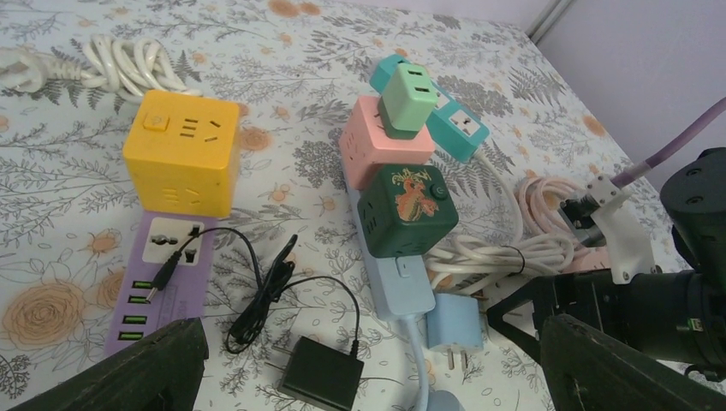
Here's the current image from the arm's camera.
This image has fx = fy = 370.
In which direction, leftward or rightward from the camera, would a sideways sweep of the yellow cube @ (182, 147) bring it into contact with the green cube @ (407, 210)?
rightward
If the green cube @ (407, 210) and the yellow cube @ (182, 147) were packed into a tray keeping their left-to-right order from the photo, which end would the yellow cube @ (182, 147) go in, left or right?
left
